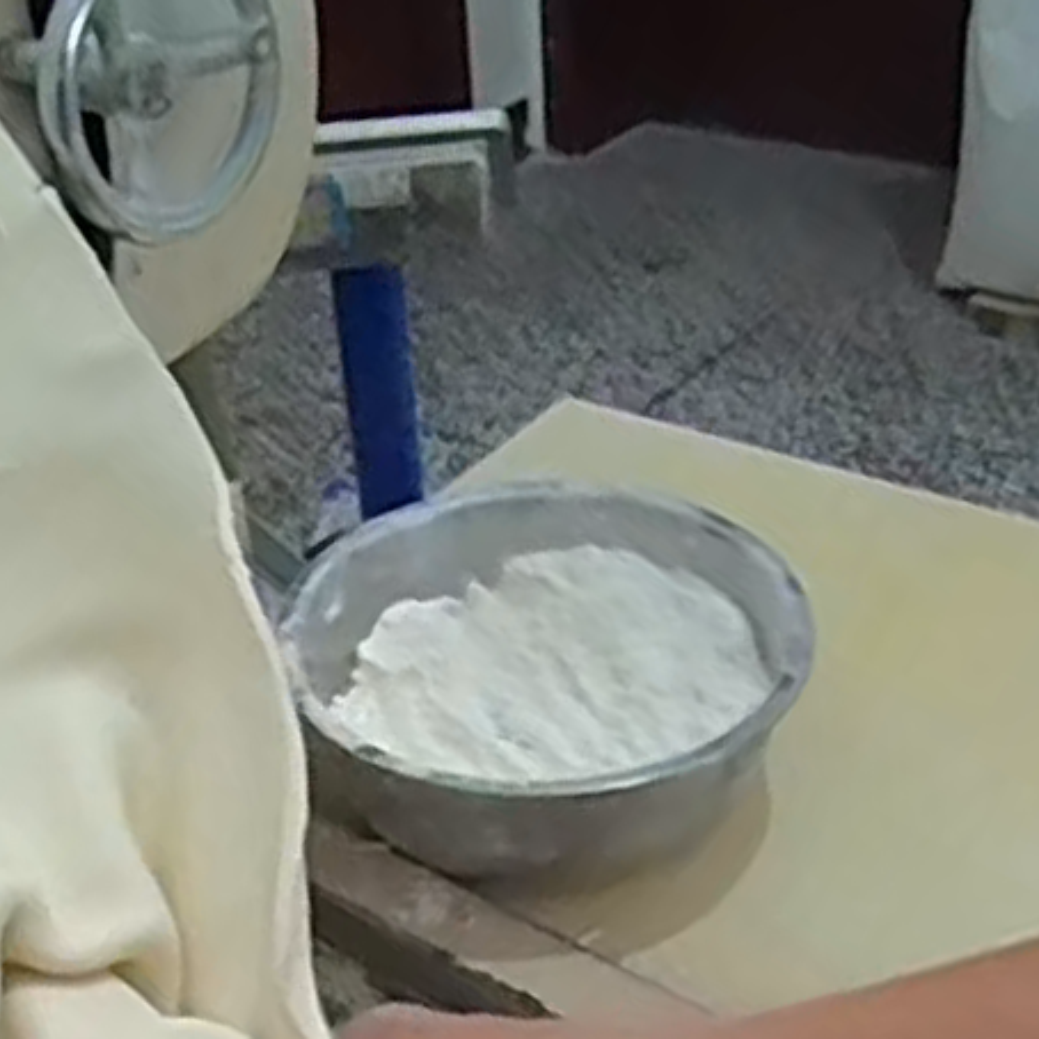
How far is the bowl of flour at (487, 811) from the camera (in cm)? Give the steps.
Opposite edges: (285, 657), (814, 657)
Physical size ≈ 23.5 cm
Size in pixels = 814 - 285 = 529 px
Focal length ≈ 1580 px
Distance from the camera = focal length · physical size / size in pixels = 1580 · 23.5 / 529 = 70.2 cm
